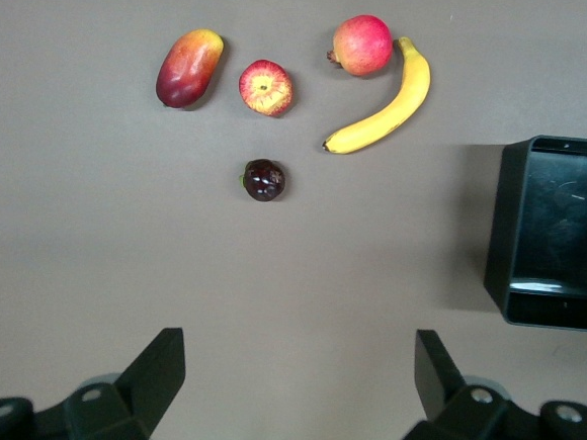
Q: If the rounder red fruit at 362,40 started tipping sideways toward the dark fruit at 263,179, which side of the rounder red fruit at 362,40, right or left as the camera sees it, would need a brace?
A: Left
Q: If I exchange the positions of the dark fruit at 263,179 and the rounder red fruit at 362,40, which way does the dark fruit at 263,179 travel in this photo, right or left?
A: Right
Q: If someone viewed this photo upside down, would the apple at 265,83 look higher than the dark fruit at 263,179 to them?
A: No
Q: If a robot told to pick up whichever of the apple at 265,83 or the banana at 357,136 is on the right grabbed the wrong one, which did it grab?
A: The apple
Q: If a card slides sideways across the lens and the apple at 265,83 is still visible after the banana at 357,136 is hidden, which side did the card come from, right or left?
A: Right
